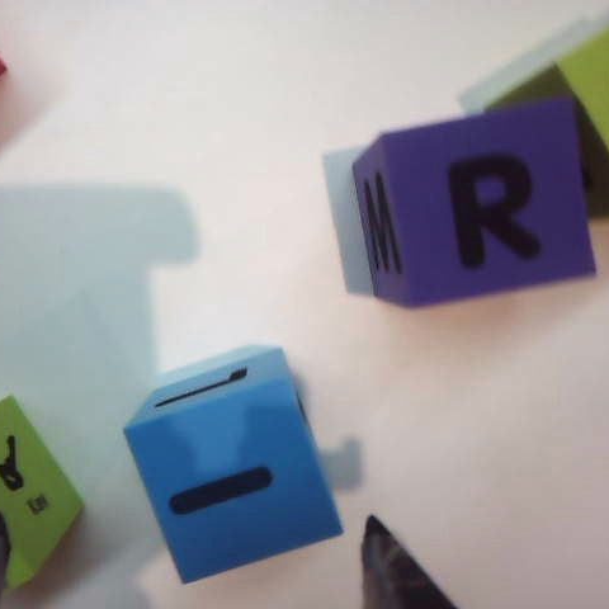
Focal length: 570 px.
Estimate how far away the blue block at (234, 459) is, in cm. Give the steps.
True span: about 5.0 cm
Opposite edges: (147, 490), (310, 434)
Apparent span = sqrt((310 - 147)^2 + (490 - 434)^2) = 172 px
Distance from the camera = focal length * true span / apparent span = 570 * 5.0 / 172 = 16.6 cm
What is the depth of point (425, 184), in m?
0.155
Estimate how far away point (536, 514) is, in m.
0.214
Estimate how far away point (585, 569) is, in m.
0.214
